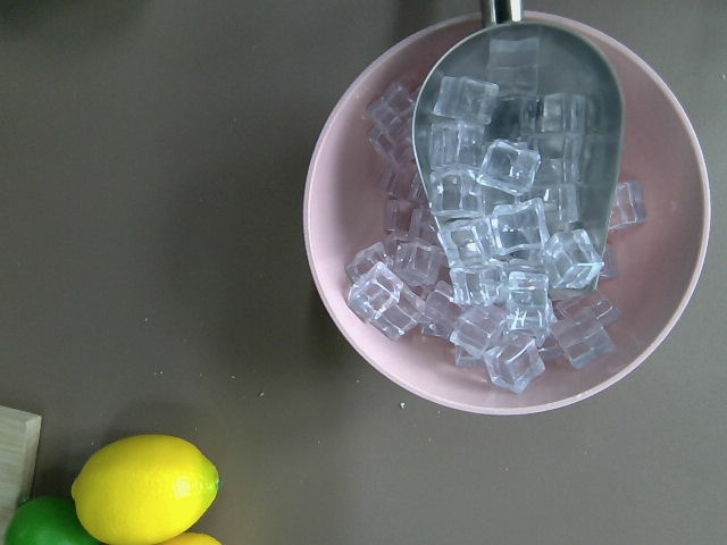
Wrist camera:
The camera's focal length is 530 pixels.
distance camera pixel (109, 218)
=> 372 mm.
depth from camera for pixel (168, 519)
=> 320 mm.
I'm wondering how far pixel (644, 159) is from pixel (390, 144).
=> 141 mm.
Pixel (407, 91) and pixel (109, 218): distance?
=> 228 mm.
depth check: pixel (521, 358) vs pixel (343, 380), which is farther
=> Pixel (343, 380).
